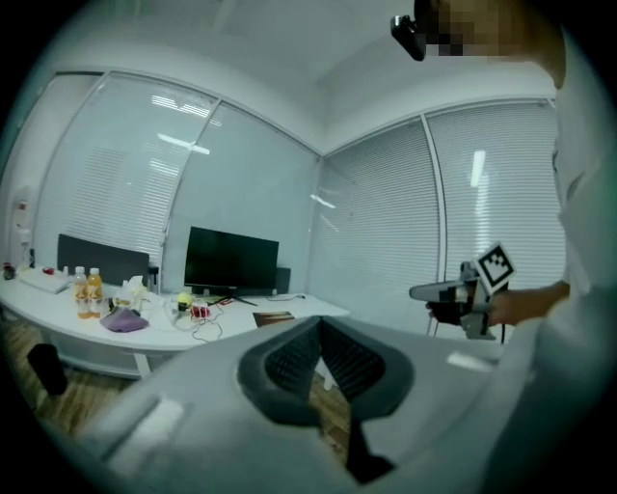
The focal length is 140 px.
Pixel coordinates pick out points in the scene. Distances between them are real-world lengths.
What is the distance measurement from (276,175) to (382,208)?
0.989 metres

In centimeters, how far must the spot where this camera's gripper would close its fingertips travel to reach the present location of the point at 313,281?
130.7

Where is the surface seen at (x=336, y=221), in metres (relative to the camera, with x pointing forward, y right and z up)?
(1.296, 0.223, 0.224)

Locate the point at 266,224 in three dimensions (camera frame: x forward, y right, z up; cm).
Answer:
(125.1, -40.6, 19.4)

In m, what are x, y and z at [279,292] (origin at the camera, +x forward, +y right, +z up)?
(1.308, -0.311, -0.438)

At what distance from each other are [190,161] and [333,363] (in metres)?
1.350

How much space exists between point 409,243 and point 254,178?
4.241 ft

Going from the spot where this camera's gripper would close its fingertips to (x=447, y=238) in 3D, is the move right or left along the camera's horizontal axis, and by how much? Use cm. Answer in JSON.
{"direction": "right", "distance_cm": 77.0}

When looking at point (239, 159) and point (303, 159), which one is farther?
point (303, 159)

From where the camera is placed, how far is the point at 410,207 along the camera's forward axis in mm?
846

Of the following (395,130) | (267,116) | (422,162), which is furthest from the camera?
(267,116)

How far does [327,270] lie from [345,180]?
2.802 ft

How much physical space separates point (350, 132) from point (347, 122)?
219mm

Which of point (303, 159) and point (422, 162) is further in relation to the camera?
point (303, 159)

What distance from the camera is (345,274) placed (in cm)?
113.9

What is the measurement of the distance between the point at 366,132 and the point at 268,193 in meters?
1.082

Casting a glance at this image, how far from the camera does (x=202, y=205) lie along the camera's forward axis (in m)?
0.899

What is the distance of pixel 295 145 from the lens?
4.585 feet

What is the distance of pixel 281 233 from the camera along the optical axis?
53.25 inches

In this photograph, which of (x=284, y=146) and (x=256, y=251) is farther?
(x=284, y=146)

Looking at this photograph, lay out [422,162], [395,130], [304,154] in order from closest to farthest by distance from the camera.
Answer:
[422,162], [395,130], [304,154]

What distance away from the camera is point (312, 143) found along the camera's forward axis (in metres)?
1.546

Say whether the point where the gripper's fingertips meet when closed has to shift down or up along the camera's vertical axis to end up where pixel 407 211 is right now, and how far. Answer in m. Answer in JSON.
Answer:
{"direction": "up", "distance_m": 0.283}

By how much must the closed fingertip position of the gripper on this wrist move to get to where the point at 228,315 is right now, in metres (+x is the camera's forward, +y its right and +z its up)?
(0.609, -0.483, -0.340)

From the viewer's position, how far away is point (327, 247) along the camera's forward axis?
52.36 inches

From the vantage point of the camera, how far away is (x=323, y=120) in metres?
1.648

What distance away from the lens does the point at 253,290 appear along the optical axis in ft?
3.721
